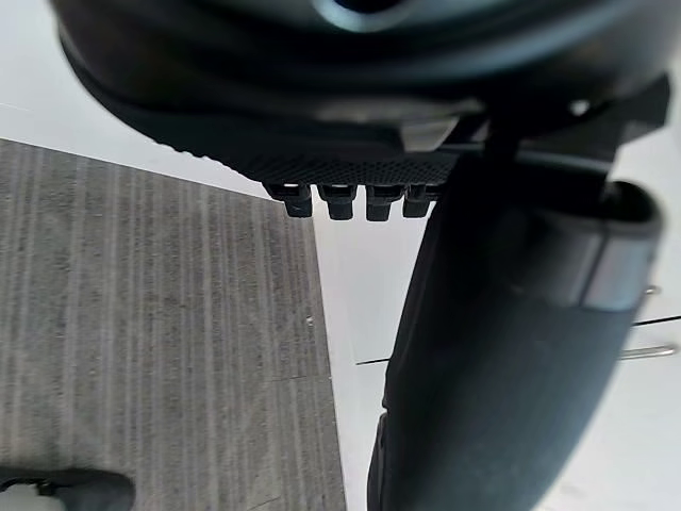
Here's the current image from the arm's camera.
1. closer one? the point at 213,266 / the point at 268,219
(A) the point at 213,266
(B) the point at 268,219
(A) the point at 213,266
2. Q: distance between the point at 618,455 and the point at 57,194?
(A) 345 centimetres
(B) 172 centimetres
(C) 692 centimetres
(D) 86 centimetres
(D) 86 centimetres
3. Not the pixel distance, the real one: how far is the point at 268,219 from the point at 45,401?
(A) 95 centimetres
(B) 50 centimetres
(B) 50 centimetres
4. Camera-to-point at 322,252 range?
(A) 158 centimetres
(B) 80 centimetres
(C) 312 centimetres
(B) 80 centimetres
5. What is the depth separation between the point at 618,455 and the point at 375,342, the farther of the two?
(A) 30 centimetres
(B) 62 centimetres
(A) 30 centimetres
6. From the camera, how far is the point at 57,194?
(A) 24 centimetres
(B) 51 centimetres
(B) 51 centimetres
